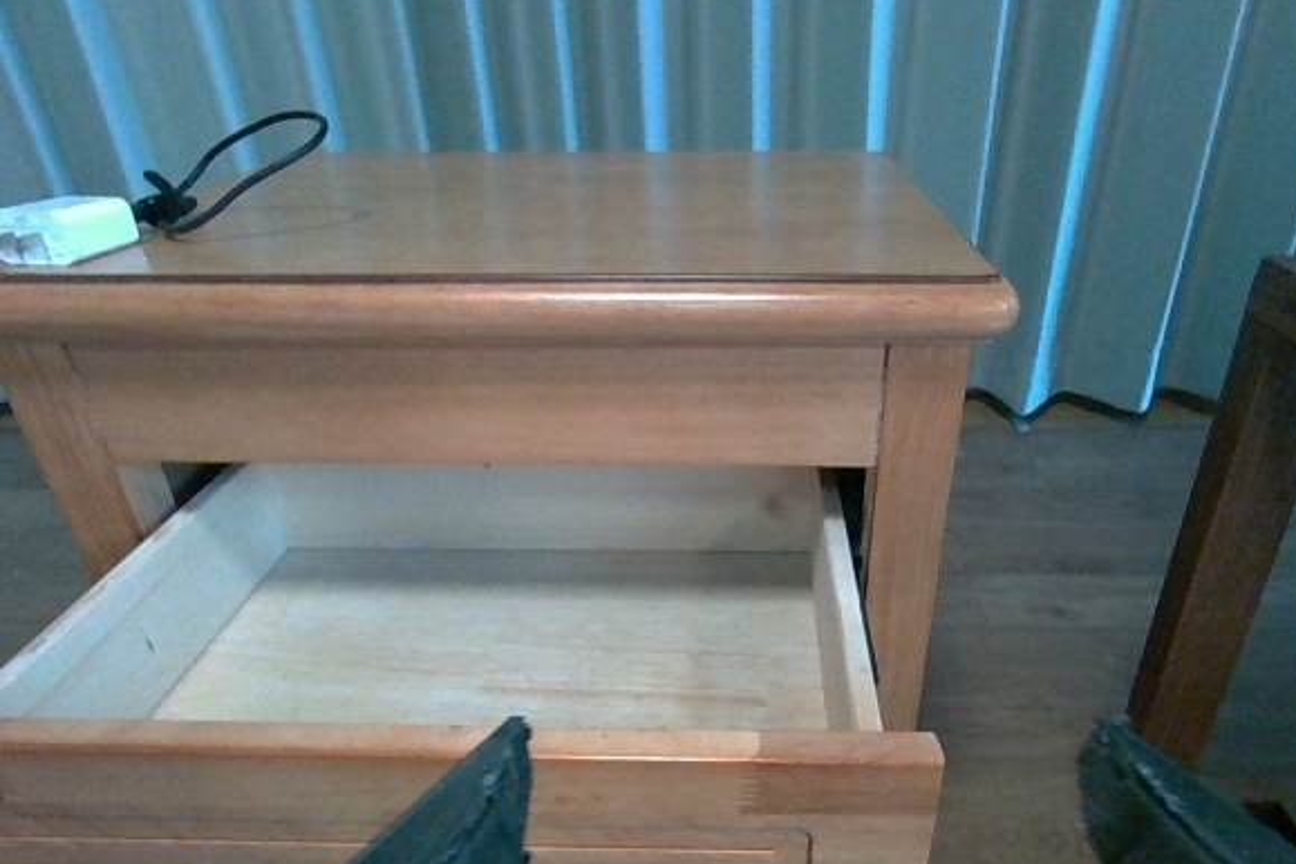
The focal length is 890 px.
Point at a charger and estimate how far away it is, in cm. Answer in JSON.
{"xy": [61, 231], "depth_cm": 39.0}
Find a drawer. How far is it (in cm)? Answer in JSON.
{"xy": [325, 630], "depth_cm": 49.6}
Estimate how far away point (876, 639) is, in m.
0.475
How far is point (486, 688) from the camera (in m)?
0.455
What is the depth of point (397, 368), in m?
0.401
